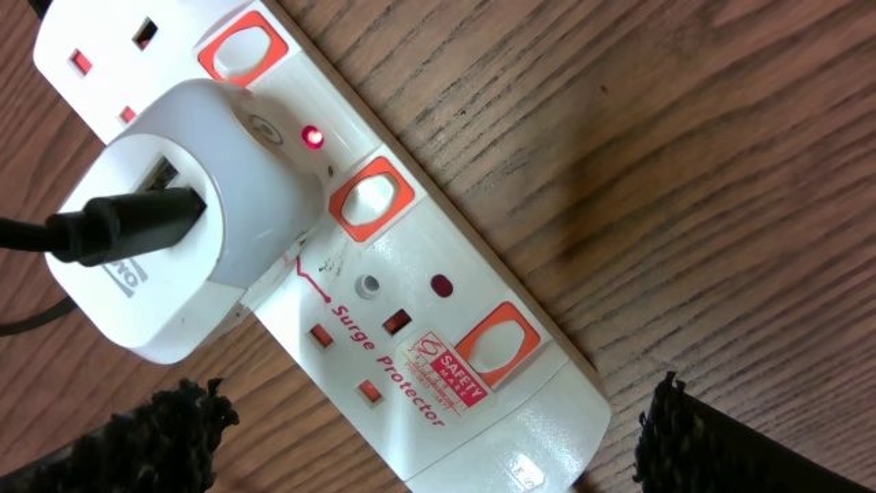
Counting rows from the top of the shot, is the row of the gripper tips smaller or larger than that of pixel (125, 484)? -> smaller
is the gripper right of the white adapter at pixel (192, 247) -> yes
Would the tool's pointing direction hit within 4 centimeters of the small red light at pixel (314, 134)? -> no
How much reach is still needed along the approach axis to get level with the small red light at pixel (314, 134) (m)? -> 0.05 meters
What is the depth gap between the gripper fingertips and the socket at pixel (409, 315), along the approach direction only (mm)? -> 35 millimeters
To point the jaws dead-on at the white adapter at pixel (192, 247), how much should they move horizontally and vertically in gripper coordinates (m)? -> left: 0.05 meters, up: 0.03 meters
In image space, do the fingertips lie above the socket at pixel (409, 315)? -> no
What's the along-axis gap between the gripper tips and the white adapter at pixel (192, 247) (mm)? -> 14 millimeters
